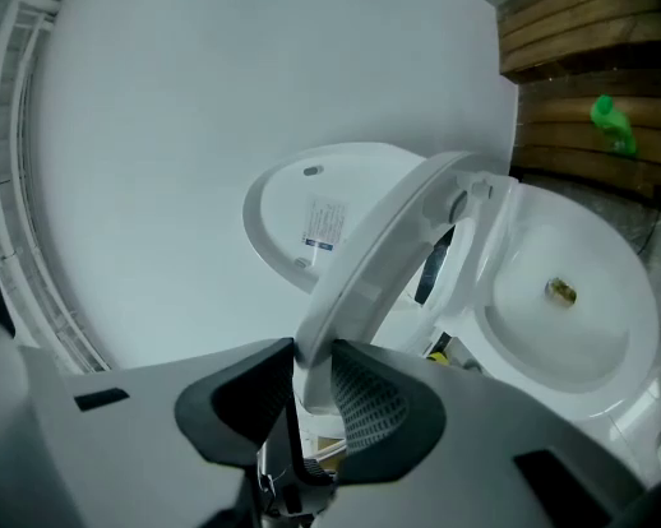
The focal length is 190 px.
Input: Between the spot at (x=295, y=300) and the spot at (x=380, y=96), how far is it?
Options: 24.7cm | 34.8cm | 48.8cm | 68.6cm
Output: 68.6cm
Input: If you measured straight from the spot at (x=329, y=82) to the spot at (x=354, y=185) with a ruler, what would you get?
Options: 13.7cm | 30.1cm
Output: 30.1cm
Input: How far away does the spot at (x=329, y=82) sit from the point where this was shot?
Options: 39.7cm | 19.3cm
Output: 39.7cm
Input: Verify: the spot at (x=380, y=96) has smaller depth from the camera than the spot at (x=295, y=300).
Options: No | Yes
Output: Yes
